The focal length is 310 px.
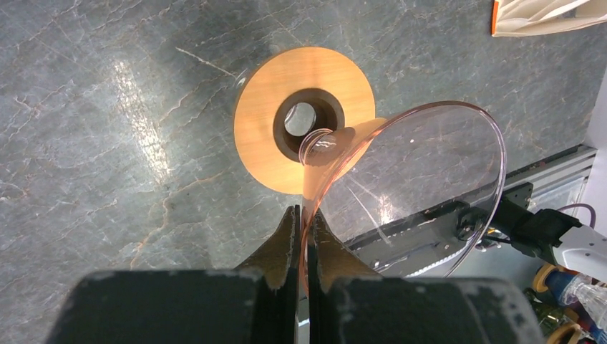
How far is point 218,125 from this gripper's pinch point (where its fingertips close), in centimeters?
25.0

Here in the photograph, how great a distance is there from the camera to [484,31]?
0.454m

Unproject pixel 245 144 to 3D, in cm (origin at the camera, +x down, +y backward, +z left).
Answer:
(-2.1, -23.3, 4.7)

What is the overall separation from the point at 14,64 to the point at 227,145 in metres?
0.204

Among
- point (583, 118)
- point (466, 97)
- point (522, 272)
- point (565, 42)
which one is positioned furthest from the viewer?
point (522, 272)

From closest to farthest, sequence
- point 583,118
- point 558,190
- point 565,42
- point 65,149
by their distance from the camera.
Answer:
point 65,149 → point 565,42 → point 583,118 → point 558,190

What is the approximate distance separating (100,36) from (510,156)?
67.3 centimetres

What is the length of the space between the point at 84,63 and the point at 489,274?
2.846 feet

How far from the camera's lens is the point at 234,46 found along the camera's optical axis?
33.7 cm

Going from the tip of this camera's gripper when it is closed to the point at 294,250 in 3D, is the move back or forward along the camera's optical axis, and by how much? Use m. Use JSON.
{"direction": "back", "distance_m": 0.057}

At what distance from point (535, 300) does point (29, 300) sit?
3.527 feet

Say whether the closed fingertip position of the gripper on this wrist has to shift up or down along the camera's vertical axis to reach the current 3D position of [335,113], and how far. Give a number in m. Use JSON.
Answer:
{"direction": "up", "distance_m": 0.066}

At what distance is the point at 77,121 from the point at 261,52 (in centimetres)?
20.3

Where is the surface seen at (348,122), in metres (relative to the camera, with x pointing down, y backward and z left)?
(-0.042, -0.259, -0.034)

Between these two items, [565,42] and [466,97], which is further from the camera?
[565,42]

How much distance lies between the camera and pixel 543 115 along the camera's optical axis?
585 mm

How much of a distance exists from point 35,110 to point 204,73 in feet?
0.529

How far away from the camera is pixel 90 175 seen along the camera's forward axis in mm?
334

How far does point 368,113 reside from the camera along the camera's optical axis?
263mm

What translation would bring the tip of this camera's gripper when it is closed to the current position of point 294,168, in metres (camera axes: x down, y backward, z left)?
(-0.022, -0.108, 0.010)

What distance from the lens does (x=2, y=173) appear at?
0.998 feet

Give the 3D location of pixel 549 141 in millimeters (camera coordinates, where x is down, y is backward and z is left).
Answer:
(-64, -627, -493)

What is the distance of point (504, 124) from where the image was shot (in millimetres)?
554

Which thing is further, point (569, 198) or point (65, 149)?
point (569, 198)

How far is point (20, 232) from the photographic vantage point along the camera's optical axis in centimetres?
33.1

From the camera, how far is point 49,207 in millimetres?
331

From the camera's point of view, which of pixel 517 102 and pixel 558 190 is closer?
pixel 517 102
